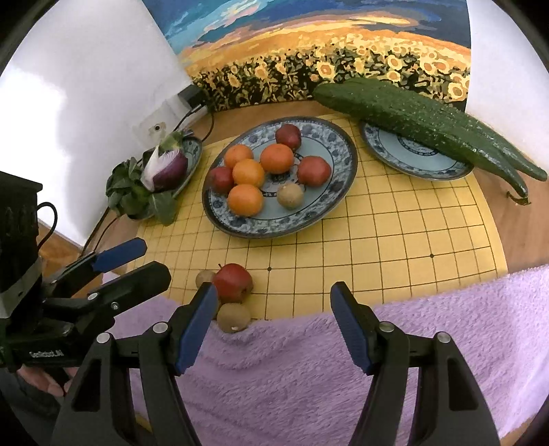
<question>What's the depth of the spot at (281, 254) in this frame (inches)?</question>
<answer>7.3 inches</answer>
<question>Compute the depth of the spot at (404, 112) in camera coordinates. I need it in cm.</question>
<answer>15.5 centimetres</answer>
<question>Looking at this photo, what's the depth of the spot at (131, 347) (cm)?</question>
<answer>6.0 centimetres</answer>
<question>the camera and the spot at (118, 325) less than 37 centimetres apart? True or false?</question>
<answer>True</answer>
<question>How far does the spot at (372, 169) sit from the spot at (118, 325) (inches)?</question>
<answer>14.3 inches</answer>
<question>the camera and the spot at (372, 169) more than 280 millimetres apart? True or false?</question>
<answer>False</answer>
